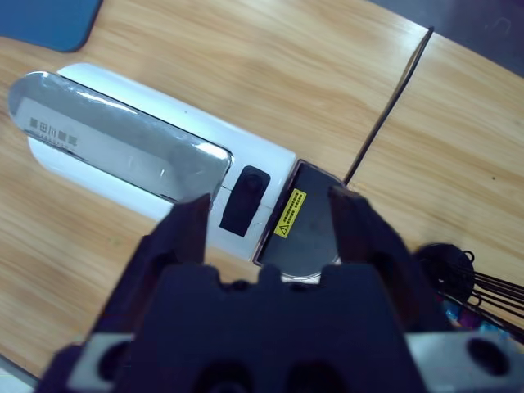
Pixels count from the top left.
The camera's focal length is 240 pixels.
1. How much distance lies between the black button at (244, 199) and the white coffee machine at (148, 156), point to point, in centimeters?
7.3 cm
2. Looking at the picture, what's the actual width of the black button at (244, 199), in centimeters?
2.1 cm
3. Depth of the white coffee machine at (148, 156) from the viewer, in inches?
6.6 in
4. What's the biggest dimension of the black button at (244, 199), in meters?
0.048 m
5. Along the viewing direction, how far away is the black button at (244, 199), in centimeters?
16.7 cm
